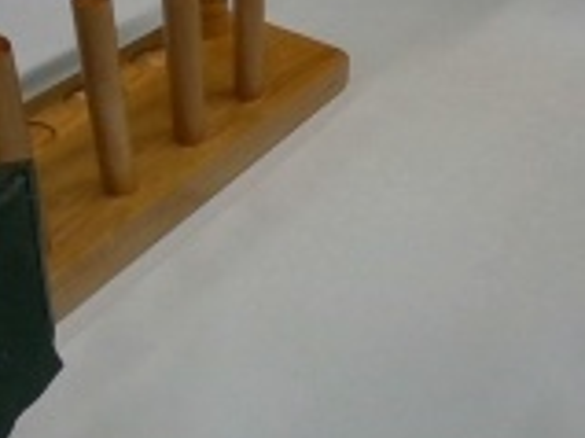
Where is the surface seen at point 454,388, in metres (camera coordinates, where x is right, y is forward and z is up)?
(0.040, 0.195, -0.041)

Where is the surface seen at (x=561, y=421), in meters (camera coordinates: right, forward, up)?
(0.064, 0.187, -0.048)

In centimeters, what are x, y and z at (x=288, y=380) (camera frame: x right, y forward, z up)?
(0.0, 19.8, -3.9)

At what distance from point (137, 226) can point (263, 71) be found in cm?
6.8

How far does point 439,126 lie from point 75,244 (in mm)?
132

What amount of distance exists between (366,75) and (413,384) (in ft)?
0.475

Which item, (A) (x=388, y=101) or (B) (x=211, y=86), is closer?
(B) (x=211, y=86)

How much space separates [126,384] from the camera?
0.198m

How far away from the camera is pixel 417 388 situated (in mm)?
195

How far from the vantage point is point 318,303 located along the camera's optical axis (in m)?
0.216

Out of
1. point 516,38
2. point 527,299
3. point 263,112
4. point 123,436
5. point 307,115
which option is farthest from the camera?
point 516,38

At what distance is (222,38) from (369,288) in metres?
0.121

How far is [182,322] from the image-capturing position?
0.213 m

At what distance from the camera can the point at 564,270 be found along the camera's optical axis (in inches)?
8.82

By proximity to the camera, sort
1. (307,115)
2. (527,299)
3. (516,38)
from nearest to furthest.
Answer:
(527,299) → (307,115) → (516,38)

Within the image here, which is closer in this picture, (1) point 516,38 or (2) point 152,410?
(2) point 152,410

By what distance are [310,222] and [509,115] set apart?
0.304ft

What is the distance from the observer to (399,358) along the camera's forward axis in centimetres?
20.3

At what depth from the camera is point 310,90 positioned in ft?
0.898

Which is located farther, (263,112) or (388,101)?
(388,101)

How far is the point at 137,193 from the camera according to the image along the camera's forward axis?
228 millimetres

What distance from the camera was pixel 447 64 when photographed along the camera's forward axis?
0.311 m

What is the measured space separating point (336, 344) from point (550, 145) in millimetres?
116
